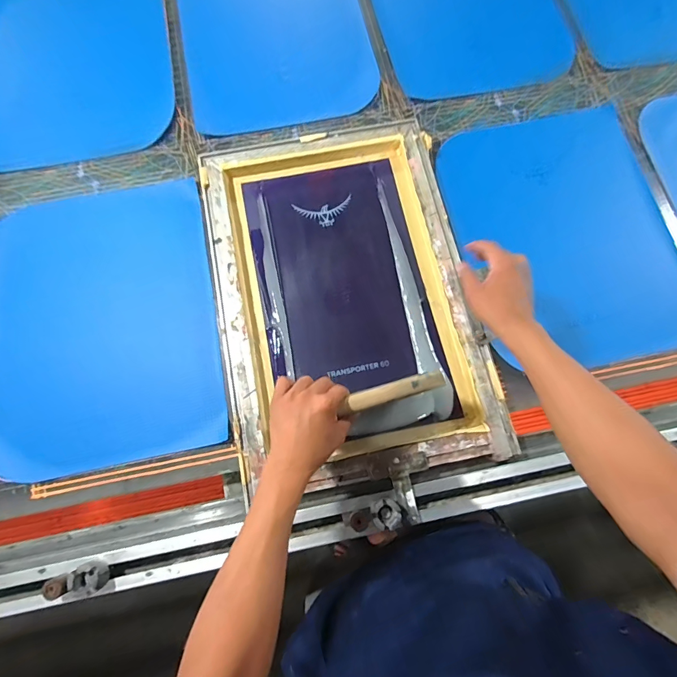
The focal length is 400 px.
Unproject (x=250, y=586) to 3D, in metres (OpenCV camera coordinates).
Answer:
(-0.076, 0.215, 0.344)

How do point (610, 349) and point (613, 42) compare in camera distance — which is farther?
point (613, 42)

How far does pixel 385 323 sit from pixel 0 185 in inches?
29.59

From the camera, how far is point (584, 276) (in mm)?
709

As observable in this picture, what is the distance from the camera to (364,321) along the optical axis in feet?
2.08

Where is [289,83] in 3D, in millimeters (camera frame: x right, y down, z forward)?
(-98, -505, 784)

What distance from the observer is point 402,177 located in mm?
697

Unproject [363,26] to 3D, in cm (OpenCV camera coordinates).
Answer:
(4.9, -62.8, 79.8)

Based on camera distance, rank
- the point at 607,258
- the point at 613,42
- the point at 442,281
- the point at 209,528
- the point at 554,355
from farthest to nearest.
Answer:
1. the point at 613,42
2. the point at 607,258
3. the point at 442,281
4. the point at 209,528
5. the point at 554,355

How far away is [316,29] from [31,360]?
826 mm

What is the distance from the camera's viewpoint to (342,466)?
0.55 meters

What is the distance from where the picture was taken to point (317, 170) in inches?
28.00

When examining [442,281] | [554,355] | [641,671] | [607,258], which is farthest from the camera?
[607,258]

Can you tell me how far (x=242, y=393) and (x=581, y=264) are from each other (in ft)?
2.05

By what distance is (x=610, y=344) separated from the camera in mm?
704

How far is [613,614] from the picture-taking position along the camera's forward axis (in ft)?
1.08

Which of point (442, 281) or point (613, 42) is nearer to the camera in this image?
point (442, 281)

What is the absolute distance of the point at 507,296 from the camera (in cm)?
47.4

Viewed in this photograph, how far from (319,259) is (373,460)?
33.2 centimetres

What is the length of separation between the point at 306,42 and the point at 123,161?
1.444 feet

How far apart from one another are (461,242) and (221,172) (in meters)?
0.44

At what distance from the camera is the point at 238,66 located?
0.80m

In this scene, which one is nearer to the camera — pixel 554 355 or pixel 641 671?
pixel 641 671
